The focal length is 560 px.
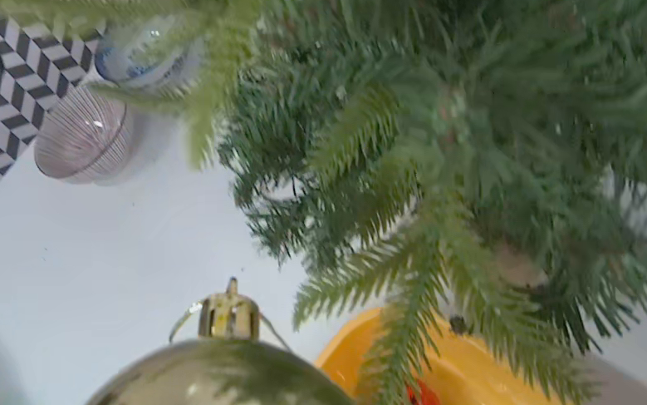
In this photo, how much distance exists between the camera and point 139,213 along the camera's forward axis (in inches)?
19.77

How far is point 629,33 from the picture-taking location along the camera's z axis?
17.9cm

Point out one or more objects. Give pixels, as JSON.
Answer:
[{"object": "cap", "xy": [229, 318]}]

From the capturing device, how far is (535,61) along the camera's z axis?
0.183 meters

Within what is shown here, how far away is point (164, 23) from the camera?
178mm

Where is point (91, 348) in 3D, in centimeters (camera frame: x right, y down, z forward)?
(-19.4, 11.6, 44.8)

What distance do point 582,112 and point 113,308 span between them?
0.388 m

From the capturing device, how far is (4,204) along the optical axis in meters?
0.550

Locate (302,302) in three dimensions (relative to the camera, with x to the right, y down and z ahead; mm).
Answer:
(-11, 36, 231)

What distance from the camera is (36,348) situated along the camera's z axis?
1.506 ft

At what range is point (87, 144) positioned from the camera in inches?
21.84

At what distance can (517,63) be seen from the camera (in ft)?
0.607
